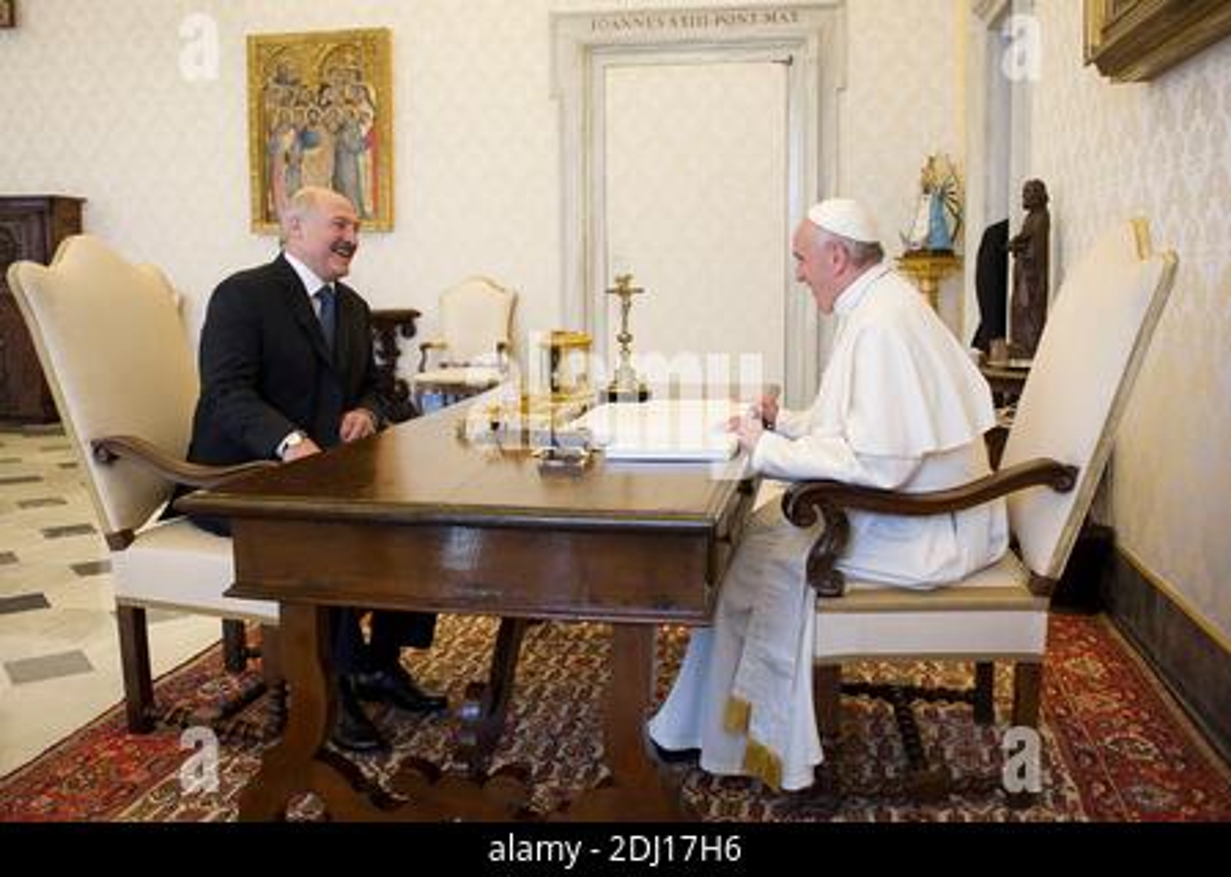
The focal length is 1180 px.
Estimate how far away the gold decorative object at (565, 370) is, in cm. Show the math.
Opposite edges: (567, 329), (567, 401)
Actual size ≈ 20.0 cm
Size in the image = 401 - 329 = 72 px
Distance from the camera = focal length · actual size / size in the image = 1180 · 20.0 / 72 = 327.8 cm
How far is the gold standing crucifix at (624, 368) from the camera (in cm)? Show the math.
Opposite edges: (626, 272), (627, 402)
Actual size ≈ 36.8 cm
Size in the image = √((627 - 626)² + (402 - 272)²) = 130 px
Distance from the camera = focal length · actual size / size in the image = 1180 · 36.8 / 130 = 334.0 cm
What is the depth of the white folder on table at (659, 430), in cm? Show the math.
Opposite edges: (576, 424), (729, 424)
Actual size ≈ 33.5 cm
Size in the image = 729 - 576 = 153 px
Distance from the camera = focal length · actual size / size in the image = 1180 · 33.5 / 153 = 258.4 cm
